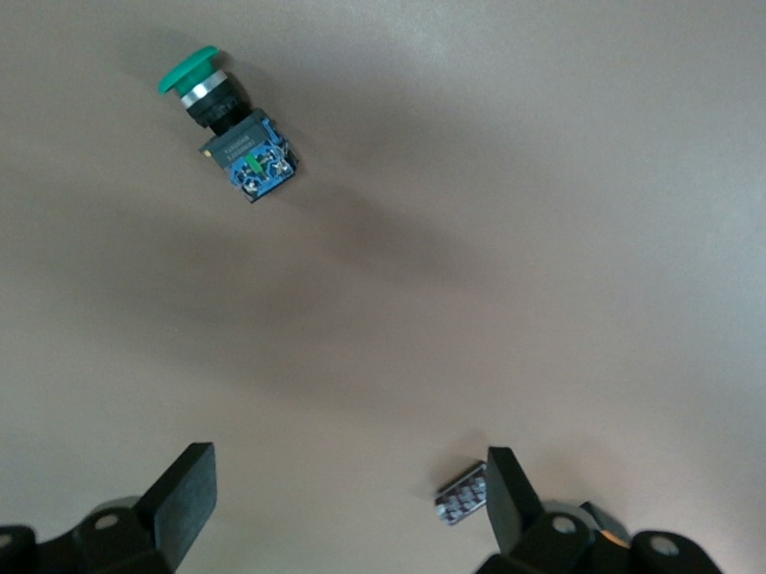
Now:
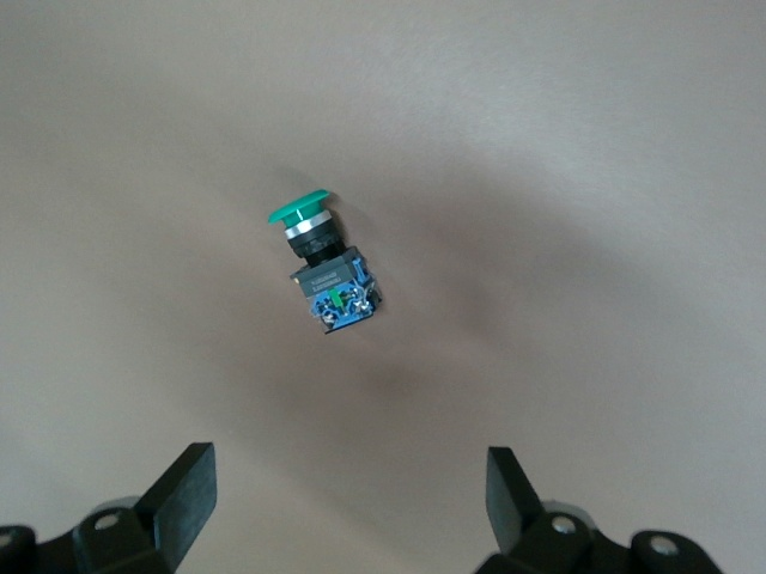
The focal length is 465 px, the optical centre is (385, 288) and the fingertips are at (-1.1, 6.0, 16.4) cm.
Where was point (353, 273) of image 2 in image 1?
[266, 133]
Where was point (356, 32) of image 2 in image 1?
out of view
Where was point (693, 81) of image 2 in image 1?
out of view
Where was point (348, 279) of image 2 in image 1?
[262, 140]
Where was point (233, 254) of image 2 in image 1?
[127, 137]
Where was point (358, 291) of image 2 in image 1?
[275, 151]
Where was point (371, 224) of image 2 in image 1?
[270, 79]
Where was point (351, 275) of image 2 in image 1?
[264, 135]
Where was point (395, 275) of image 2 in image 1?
[307, 133]
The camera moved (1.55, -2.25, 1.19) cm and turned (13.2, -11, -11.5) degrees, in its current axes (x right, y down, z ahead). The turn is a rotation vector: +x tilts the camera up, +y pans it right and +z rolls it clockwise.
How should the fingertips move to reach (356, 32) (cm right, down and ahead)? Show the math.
Match in image 1: out of view, so can't triangulate
Estimated depth ≈ 25.4 cm
Right of the camera ≈ -1.7 cm
Down from the camera ≈ -14.1 cm
Offset = (right, down, depth) - fingertips = (-1.7, -14.1, 25.4) - (-1.1, 6.0, 16.4) = (-0.6, -20.1, 9.0) cm
Between the fingers? no
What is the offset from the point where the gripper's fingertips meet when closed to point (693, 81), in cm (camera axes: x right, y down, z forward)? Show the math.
Match in image 1: out of view, so can't triangulate
Estimated depth ≈ 22.7 cm
Right of the camera ≈ 15.2 cm
Down from the camera ≈ -10.3 cm
Offset = (right, down, depth) - fingertips = (15.2, -10.3, 22.7) - (-1.1, 6.0, 16.4) = (16.3, -16.3, 6.3) cm
Between the fingers? no
